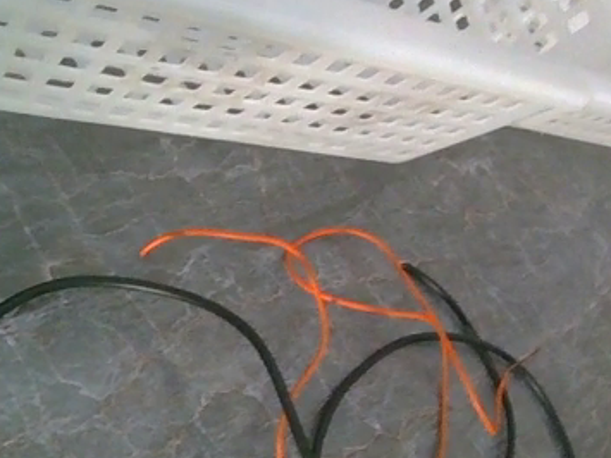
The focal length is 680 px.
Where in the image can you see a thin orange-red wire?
(310, 374)

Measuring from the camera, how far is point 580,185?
37.8 centimetres

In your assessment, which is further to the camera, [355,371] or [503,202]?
[503,202]

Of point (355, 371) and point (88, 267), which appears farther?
point (355, 371)

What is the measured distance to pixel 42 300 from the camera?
194mm

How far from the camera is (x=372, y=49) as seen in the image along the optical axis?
14.9cm

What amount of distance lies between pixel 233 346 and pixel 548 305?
167mm

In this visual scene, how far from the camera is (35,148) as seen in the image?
0.705ft

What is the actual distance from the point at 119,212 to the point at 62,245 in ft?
0.071

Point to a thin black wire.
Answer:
(138, 284)

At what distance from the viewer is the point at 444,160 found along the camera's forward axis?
1.051ft

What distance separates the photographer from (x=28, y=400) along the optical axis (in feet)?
0.592

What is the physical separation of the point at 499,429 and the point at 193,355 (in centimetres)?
12.9

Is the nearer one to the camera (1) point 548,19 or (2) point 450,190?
(1) point 548,19

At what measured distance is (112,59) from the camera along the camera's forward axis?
0.174 meters

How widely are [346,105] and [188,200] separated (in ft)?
0.210

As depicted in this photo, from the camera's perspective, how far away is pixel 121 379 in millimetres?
195

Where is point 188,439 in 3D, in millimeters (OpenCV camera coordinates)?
(-34, 61, 197)

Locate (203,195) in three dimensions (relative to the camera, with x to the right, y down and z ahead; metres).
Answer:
(-0.035, -0.011, 0.239)
